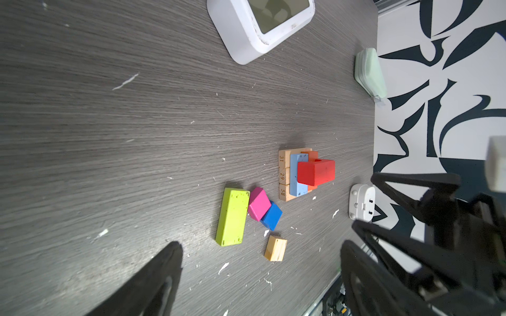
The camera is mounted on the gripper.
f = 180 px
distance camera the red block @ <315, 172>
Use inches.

around 9.8 inches

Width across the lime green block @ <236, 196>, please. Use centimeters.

around 3.2 centimeters

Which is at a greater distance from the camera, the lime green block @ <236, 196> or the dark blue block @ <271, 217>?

the dark blue block

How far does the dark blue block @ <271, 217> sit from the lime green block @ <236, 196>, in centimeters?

around 7.4 centimeters

